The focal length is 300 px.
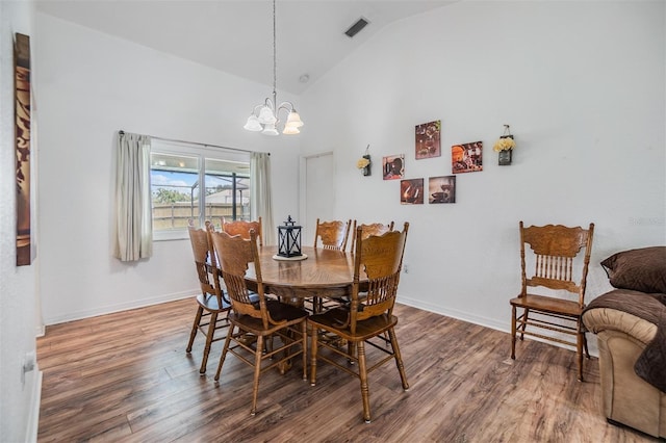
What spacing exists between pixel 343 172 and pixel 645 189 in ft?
10.4

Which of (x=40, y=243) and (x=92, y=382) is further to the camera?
(x=40, y=243)

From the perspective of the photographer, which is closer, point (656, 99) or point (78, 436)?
point (78, 436)

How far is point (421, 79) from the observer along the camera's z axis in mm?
3621

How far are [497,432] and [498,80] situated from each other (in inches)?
117

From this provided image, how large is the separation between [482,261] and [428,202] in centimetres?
88

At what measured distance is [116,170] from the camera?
345 cm

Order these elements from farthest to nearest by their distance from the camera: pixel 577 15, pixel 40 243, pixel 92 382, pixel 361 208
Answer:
pixel 361 208
pixel 40 243
pixel 577 15
pixel 92 382

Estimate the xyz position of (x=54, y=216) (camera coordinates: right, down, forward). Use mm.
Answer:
(-2865, -48, 3139)

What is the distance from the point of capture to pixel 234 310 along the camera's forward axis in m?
2.07

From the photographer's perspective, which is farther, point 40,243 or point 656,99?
point 40,243

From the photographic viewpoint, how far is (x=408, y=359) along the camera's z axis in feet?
7.98

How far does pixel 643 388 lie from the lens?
159 centimetres

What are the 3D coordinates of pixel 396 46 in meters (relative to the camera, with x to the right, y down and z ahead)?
(0.80, -2.20, 3.83)

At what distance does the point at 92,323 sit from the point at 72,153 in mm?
1797

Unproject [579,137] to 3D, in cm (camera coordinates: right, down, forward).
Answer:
(208, -71, 258)

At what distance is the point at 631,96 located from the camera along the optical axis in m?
2.36

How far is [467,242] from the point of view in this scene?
329 cm

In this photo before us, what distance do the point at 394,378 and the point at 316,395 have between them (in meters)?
0.58

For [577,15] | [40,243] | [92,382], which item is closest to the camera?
[92,382]

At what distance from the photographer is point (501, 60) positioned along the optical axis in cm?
301

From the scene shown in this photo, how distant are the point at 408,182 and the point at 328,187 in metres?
1.52

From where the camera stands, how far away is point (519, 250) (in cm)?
292
